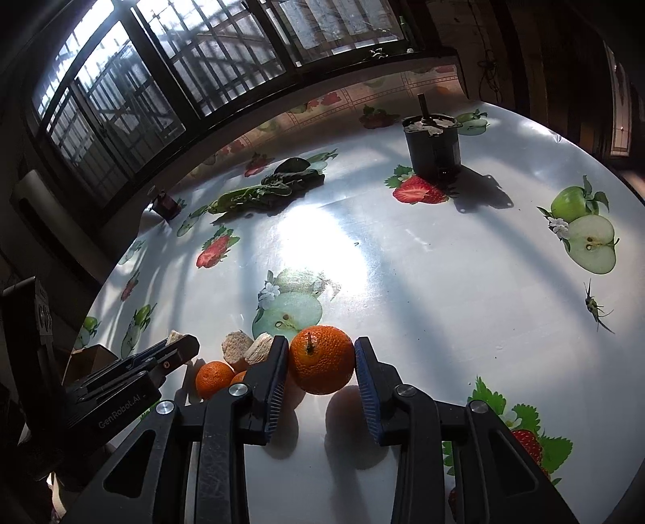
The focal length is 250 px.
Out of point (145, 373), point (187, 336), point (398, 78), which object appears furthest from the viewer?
point (398, 78)

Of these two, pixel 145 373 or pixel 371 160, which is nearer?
pixel 145 373

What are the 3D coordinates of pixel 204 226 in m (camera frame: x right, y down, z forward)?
(-0.197, -0.090, 0.387)

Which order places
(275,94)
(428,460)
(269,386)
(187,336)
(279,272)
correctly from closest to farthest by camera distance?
(428,460)
(269,386)
(187,336)
(279,272)
(275,94)

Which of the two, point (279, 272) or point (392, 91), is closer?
point (279, 272)

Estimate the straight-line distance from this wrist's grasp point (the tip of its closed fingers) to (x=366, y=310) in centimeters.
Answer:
4.9

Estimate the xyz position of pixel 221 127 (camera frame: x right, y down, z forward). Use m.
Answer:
(-0.471, -0.728, 0.970)

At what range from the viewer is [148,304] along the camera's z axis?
306 millimetres

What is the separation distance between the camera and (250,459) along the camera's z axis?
0.123 meters

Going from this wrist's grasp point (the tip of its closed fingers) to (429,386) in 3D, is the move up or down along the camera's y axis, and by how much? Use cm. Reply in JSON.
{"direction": "down", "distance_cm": 2.2}

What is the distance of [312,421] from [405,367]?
2.48 inches

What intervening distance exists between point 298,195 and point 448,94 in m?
0.380

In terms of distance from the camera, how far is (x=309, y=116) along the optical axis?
0.432 metres

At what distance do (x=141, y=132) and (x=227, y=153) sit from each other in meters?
1.220

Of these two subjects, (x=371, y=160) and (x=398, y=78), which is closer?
(x=371, y=160)

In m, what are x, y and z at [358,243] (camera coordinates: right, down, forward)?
(0.034, -0.030, 0.208)

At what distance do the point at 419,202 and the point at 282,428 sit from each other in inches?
8.53

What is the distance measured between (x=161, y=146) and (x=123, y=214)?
56.0 cm

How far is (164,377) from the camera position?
0.433 feet

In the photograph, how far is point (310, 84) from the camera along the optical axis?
32.67 inches

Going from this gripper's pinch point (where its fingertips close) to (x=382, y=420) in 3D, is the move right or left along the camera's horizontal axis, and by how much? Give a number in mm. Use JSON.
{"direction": "right", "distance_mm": 19}

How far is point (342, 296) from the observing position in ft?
0.590

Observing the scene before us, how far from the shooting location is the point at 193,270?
0.300 meters

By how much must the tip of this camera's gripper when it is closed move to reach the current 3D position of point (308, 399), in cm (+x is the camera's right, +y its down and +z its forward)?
(-0.7, 3.8, 1.0)

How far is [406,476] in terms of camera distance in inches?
1.71

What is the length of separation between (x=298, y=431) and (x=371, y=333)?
7.7 cm

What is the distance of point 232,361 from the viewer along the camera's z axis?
0.160 metres
